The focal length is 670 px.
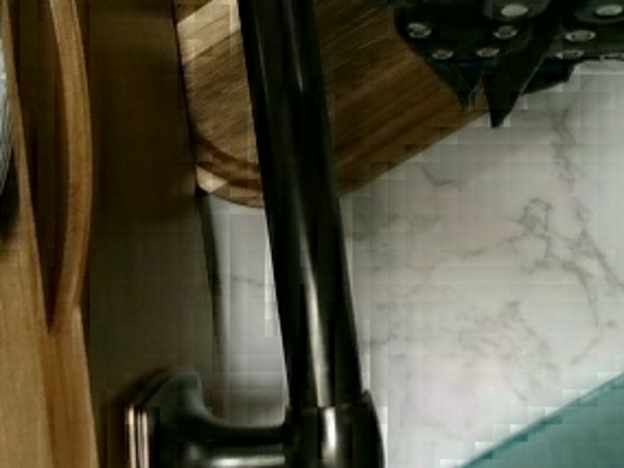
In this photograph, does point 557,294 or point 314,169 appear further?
point 557,294

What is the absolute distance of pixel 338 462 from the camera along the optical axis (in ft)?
0.609

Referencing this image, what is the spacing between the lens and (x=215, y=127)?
0.868ft

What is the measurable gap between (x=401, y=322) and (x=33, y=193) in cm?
14.7

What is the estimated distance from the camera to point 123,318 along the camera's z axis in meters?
0.193

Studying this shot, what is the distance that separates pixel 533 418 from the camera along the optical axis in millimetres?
257

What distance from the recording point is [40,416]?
0.260 meters

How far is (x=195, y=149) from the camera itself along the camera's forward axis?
0.265 m

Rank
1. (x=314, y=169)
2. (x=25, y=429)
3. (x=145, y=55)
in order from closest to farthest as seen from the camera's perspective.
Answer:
(x=314, y=169) → (x=145, y=55) → (x=25, y=429)

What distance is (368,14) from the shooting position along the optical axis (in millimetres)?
253

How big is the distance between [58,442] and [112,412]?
1.4 centimetres

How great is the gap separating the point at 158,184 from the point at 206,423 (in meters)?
0.080

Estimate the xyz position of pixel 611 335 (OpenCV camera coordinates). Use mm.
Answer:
(114, 39, 251)

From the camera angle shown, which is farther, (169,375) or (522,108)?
(522,108)

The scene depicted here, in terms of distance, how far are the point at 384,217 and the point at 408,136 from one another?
0.111 ft

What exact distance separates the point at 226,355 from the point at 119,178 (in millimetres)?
106

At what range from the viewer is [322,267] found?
0.190 metres

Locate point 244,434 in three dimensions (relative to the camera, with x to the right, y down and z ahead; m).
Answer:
(-0.019, 0.057, 0.194)

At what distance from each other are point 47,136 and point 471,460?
191 mm

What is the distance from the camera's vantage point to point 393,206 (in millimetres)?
266

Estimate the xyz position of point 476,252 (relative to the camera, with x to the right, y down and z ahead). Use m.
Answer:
(0.064, 0.007, 0.260)

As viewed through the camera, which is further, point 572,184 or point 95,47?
point 572,184

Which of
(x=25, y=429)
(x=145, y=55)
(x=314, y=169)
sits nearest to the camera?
(x=314, y=169)
